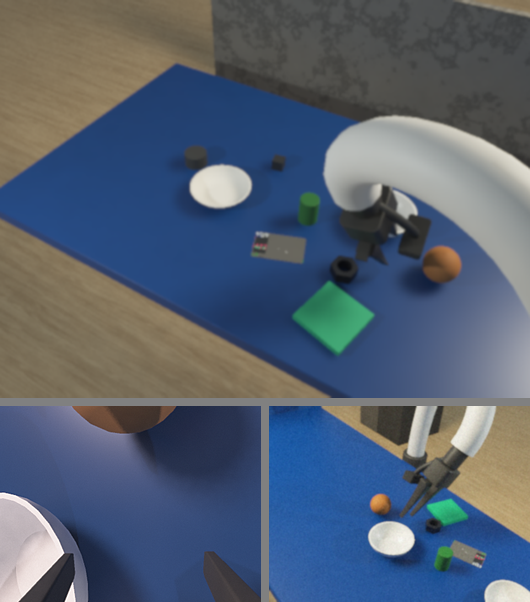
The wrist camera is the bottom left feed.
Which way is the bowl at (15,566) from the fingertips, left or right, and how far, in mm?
left: 87 millimetres
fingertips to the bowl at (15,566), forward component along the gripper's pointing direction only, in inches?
around 2.6 inches
